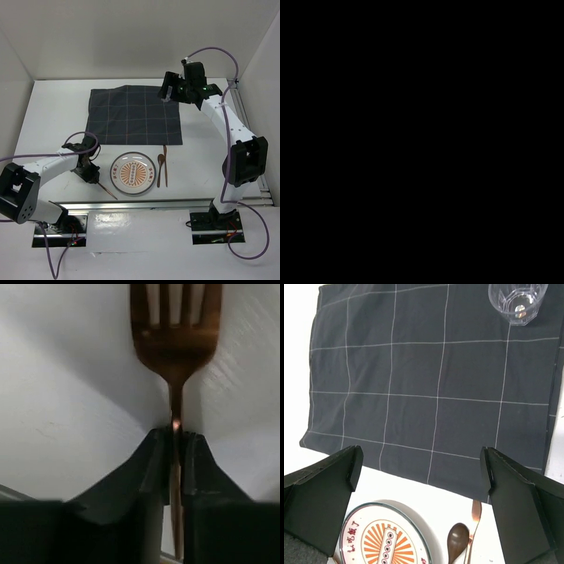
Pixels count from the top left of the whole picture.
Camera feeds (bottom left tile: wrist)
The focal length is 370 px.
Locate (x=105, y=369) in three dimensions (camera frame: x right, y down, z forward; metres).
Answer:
(-0.011, -0.018, 0.124)

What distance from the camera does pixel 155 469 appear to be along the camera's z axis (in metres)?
0.104

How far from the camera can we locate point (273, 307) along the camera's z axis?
0.103m

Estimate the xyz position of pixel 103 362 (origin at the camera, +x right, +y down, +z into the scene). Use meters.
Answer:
(-0.012, -0.020, 0.122)

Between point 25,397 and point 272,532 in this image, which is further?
point 25,397

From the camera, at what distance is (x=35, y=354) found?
0.121 metres

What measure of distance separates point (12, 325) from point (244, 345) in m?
0.071

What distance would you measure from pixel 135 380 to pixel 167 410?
0.019 m

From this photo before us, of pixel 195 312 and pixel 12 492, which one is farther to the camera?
pixel 12 492

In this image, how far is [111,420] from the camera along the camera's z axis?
144 millimetres

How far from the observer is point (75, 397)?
0.443ft

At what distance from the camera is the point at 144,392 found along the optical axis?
13.2 cm

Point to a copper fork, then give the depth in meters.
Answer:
(176, 346), 0.112 meters

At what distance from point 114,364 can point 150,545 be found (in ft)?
0.196

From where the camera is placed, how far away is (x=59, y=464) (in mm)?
168

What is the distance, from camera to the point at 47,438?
15.4 centimetres

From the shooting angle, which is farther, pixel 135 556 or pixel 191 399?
pixel 191 399
